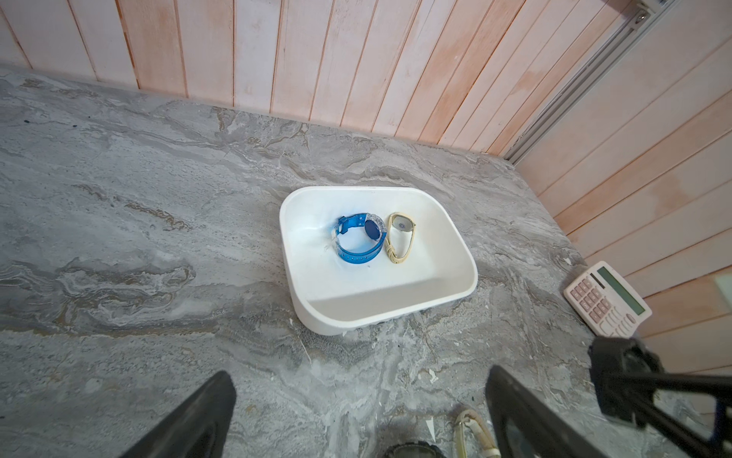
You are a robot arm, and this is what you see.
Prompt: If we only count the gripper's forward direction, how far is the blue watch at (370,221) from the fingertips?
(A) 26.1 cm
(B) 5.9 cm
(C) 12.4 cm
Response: A

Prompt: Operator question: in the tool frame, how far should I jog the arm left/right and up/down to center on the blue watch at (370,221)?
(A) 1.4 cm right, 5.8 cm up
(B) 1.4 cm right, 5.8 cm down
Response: B

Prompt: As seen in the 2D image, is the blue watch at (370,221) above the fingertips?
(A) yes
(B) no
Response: A

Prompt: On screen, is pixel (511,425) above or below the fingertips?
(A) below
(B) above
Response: A

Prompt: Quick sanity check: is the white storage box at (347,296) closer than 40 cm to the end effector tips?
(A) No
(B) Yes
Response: B

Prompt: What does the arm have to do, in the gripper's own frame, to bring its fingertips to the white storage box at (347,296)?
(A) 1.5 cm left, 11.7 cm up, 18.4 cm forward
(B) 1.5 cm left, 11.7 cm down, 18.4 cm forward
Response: B

